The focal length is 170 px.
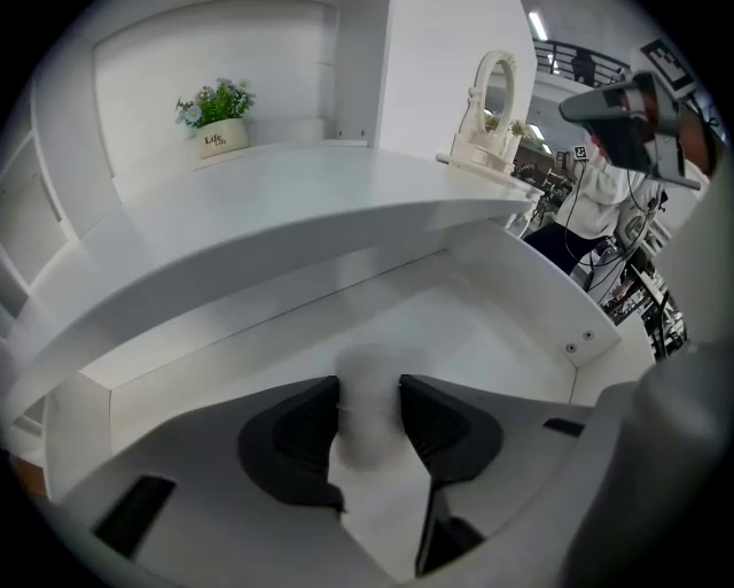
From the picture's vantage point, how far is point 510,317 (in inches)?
7.15

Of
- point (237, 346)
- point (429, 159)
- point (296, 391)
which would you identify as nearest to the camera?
point (296, 391)

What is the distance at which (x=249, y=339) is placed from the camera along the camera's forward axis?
13.5 cm

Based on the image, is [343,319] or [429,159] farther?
[429,159]

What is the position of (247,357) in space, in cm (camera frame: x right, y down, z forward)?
(-10.1, 5.4, 12.4)

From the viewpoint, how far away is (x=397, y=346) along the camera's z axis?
0.15 meters

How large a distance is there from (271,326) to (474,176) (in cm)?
30.5

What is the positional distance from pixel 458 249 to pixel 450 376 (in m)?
0.20

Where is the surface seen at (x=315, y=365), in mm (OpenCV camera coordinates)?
(-41, 57, 128)

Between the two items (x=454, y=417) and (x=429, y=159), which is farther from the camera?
(x=429, y=159)

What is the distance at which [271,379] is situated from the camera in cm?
11.5

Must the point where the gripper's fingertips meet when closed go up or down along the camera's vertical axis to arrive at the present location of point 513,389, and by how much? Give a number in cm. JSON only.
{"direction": "down", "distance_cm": 3.5}

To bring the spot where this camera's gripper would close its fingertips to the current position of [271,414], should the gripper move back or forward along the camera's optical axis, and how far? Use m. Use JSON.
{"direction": "back", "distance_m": 0.060}

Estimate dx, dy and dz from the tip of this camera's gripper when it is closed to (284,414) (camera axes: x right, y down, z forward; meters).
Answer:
(-0.038, -0.010, -0.058)

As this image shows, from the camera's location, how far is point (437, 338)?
0.512 ft

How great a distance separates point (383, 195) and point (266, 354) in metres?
0.14

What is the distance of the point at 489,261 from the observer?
212 millimetres

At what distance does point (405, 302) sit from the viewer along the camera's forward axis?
18.5 cm

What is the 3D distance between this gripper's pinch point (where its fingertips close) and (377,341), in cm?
4.1

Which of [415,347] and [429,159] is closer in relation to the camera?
[415,347]

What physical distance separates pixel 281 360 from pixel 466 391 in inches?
5.13

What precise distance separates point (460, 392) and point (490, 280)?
21.0cm

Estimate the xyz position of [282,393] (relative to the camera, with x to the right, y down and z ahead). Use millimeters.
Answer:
(-38, 45, 67)

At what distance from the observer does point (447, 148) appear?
29.46 inches

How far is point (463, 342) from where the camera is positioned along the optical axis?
154mm

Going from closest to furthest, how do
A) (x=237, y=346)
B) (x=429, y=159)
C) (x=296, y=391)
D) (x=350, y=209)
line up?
(x=350, y=209), (x=296, y=391), (x=237, y=346), (x=429, y=159)

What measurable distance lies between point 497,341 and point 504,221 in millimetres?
157
